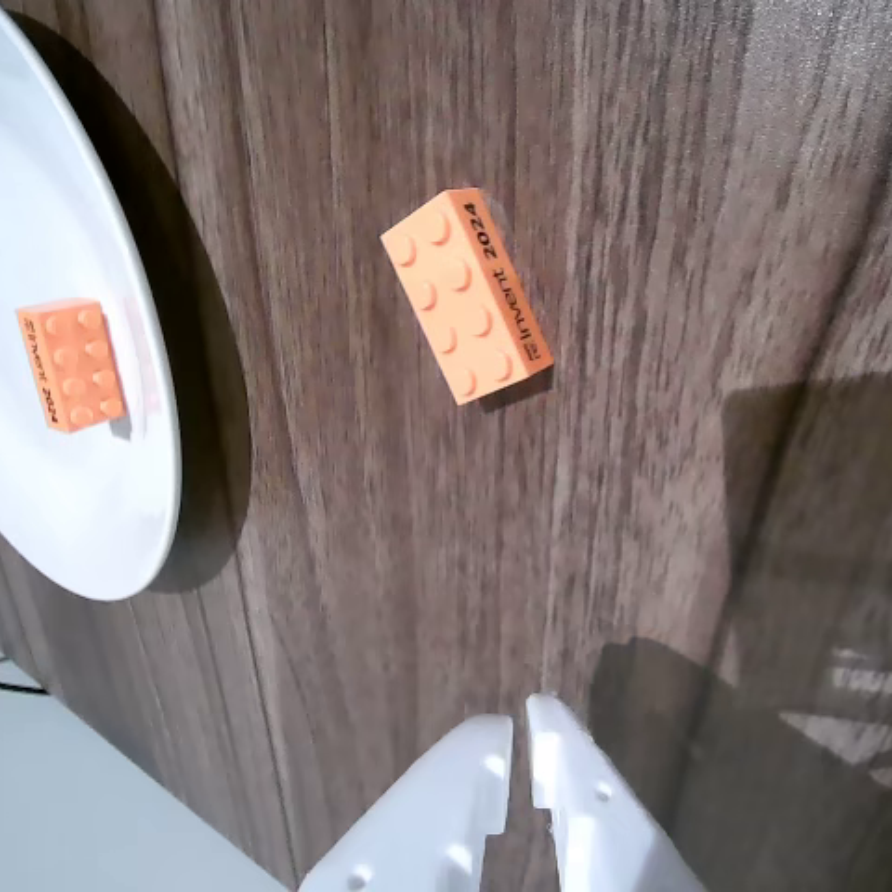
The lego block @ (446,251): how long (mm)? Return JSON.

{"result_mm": 34}

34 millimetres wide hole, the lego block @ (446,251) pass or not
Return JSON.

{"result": true}

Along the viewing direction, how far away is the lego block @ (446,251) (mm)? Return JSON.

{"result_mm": 115}

